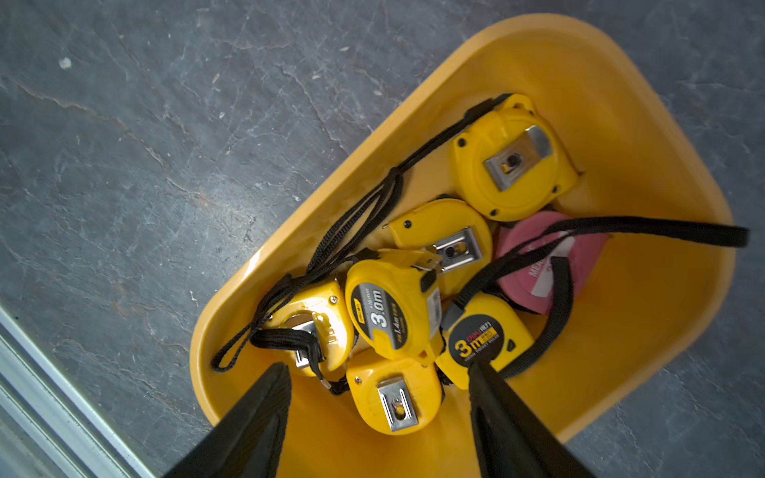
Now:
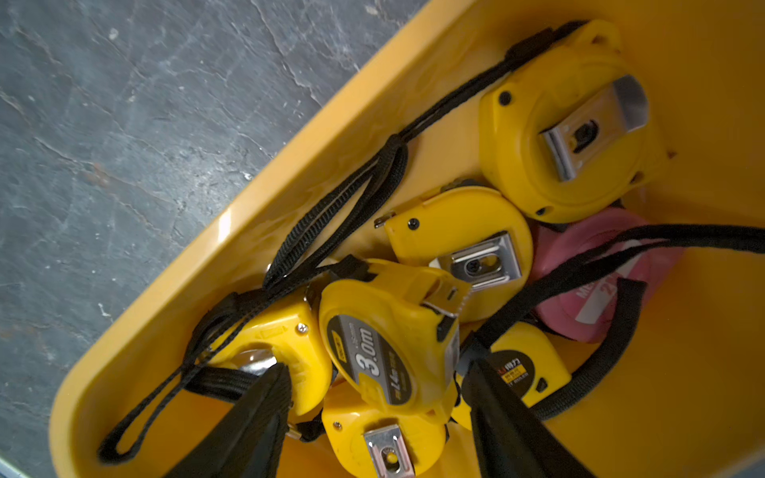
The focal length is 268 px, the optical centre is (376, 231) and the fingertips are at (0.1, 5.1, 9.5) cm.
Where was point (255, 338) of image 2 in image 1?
[302, 307]
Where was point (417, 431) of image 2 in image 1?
[418, 386]
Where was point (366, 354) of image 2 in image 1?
[377, 311]
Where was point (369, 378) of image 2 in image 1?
[380, 331]
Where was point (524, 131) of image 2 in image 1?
[474, 161]
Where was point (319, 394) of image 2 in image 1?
[344, 353]
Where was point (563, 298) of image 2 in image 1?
[519, 276]
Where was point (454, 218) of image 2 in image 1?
[434, 219]
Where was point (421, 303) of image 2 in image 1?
[410, 266]
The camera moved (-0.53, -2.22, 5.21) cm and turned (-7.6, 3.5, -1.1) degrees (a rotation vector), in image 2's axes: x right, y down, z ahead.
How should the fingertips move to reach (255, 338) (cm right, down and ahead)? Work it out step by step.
In image 1: (302, 307)
Lens distortion: small
Corrected for the turn = (302, 307) rotated by (7.6, -3.5, 1.1) degrees = (285, 269)
Shift in y = 269 − 338 = -69 px
Pixels from centre = 269 − 231 = 38 px
Depth = (focal length × move down − pixels from centre × move ahead) / shift = (268 × (-2.22) − 38 × 5.21) / (-69) = (-594.96 − 197.98) / (-69) = -792.94 / (-69) = 11.5 cm
Right of the camera ≈ -5.2 cm
Down from the camera ≈ 4.3 cm
From the fingertips = (right, down, depth) − fingertips = (-5.2, 4.3, 11.5) − (0.1, 5.1, 9.5) = (-5.3, -0.8, 2.0) cm
Is that point where the fingertips would close? no
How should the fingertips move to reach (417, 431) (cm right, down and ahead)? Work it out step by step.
In image 1: (418, 386)
Lens distortion: small
Corrected for the turn = (418, 386) rotated by (7.6, -3.5, 1.1) degrees = (397, 341)
Shift in y = 341 − 431 = -90 px
Pixels from centre = 341 − 231 = 110 px
Depth = (focal length × move down − pixels from centre × move ahead) / shift = (268 × (-2.22) − 110 × 5.21) / (-90) = (-594.96 − 573.1) / (-90) = -1168.06 / (-90) = 13.0 cm
Right of the camera ≈ 2.0 cm
Down from the camera ≈ 9.1 cm
From the fingertips = (right, down, depth) − fingertips = (2.0, 9.1, 13.0) − (0.1, 5.1, 9.5) = (1.9, 4.0, 3.5) cm
Is that point where the fingertips would close? no
